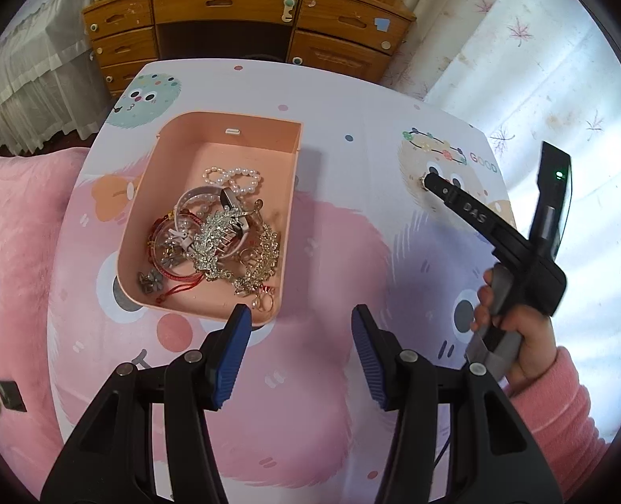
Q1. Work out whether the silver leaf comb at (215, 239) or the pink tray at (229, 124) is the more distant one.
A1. The pink tray is farther.

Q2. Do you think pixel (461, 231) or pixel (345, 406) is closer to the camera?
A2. It's pixel (345, 406).

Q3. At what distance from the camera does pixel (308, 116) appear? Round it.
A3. About 27 cm.

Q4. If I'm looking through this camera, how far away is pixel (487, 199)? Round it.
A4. Estimated at 32 cm.

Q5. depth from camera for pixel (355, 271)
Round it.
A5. Looks like 23 cm.

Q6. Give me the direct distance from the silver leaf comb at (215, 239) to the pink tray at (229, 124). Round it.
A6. Roughly 12 cm.

